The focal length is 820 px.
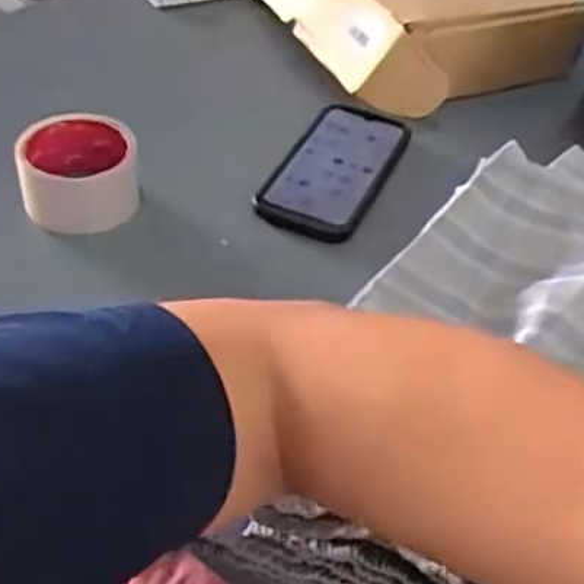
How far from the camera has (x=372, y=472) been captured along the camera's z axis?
0.243m

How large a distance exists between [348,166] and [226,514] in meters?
0.456

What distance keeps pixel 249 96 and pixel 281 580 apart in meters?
0.523

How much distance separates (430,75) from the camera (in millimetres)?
731

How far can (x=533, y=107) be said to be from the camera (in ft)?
2.554

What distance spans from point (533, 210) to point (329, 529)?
310mm

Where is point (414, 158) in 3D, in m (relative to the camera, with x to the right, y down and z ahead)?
(0.107, -0.117, 0.733)

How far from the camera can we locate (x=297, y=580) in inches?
15.87

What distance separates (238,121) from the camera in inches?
29.68

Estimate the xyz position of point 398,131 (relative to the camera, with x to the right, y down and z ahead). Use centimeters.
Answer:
(9.1, -13.8, 72.3)

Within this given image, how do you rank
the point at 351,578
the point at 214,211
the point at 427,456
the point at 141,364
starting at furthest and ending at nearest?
the point at 214,211, the point at 351,578, the point at 141,364, the point at 427,456

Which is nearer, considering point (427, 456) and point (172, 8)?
point (427, 456)

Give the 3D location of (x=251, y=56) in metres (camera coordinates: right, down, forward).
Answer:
(-0.041, -0.233, 0.828)

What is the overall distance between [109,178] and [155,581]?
0.622 meters

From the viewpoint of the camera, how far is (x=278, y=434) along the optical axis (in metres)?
0.255

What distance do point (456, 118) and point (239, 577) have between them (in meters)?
0.469

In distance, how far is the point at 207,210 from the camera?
70.0 centimetres

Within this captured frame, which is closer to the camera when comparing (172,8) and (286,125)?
(286,125)

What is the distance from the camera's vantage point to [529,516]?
0.742ft

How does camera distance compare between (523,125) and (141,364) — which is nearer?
(141,364)

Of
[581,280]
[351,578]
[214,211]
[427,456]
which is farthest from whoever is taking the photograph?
[214,211]

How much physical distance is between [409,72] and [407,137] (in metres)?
0.056

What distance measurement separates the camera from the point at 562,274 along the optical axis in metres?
0.533
